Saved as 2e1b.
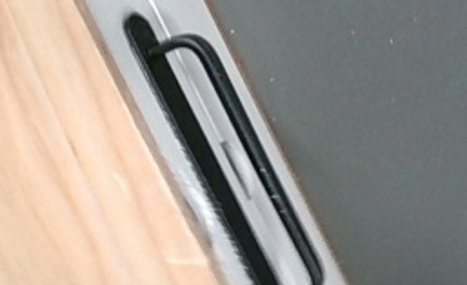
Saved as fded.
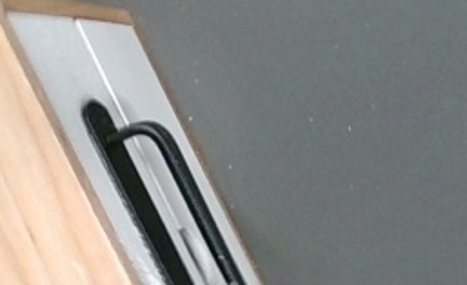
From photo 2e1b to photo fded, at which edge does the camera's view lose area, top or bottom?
Bottom
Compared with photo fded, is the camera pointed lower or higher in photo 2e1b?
Lower
